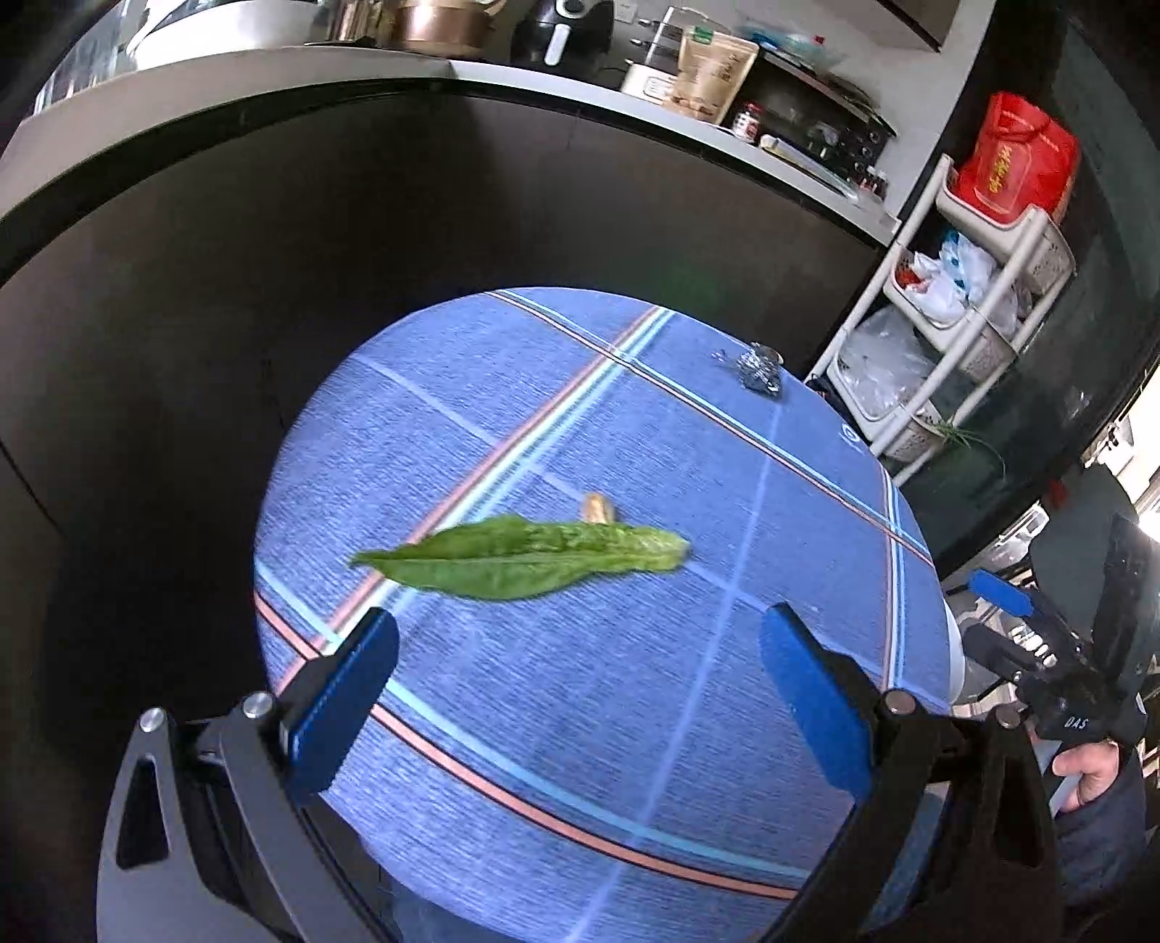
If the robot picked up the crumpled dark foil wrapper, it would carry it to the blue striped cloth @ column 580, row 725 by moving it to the left in the frame.
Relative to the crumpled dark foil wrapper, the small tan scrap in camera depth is closer.
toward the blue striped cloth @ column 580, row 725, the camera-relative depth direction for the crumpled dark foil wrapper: closer
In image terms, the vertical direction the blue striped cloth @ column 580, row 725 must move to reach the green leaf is up.
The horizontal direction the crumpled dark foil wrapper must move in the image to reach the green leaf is left.
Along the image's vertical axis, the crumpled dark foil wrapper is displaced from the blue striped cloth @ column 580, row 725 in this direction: up.
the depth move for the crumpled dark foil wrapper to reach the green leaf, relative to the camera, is closer
